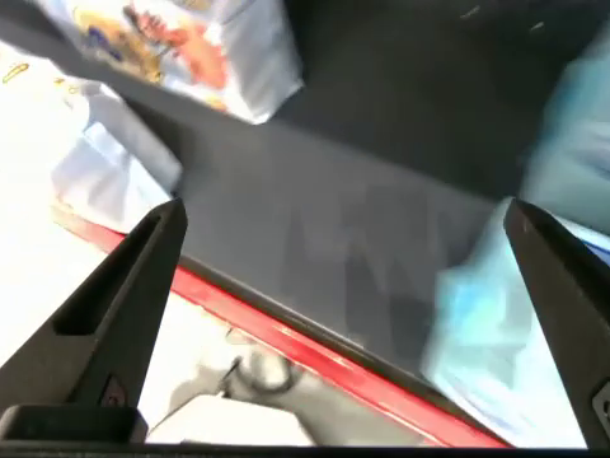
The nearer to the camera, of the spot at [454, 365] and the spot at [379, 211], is the spot at [454, 365].
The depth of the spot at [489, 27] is 35.6 centimeters.
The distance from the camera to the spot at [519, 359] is 16.9 centimeters.
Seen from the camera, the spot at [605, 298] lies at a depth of 8.6 centimeters.
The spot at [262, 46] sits 30.7 centimeters from the camera.
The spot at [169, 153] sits 33.9 centimeters from the camera.
